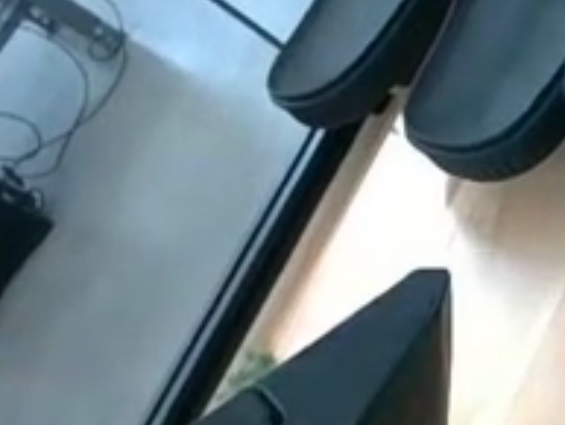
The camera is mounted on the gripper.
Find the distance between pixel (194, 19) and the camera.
The distance from the camera to pixel (194, 19) is 297 cm.
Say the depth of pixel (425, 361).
From the lens, pixel (425, 361) is about 9 cm away.
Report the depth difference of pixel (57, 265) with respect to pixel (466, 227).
The depth gap between pixel (466, 227) and the farther pixel (57, 265) is 241 cm.
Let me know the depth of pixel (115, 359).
In camera coordinates, pixel (115, 359) has a depth of 242 cm.
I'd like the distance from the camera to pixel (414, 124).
The distance from the camera to pixel (414, 124) comes out to 40 cm.
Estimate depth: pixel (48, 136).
From the lens, pixel (48, 136) is about 323 cm away.
